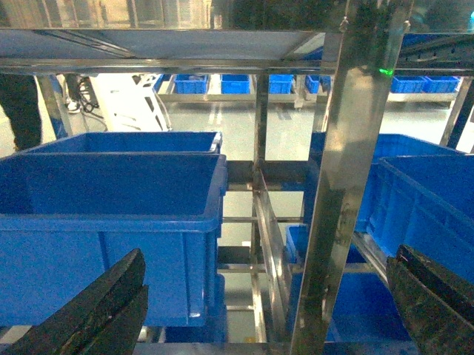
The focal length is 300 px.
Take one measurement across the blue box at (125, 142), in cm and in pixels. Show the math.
Real size ~ 48.4 cm
Edges: (49, 142), (221, 142)
Size in pixels = 221 - 49 = 172 px
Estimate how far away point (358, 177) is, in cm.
22.8
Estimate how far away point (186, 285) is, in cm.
38.9
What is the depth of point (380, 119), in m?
0.21
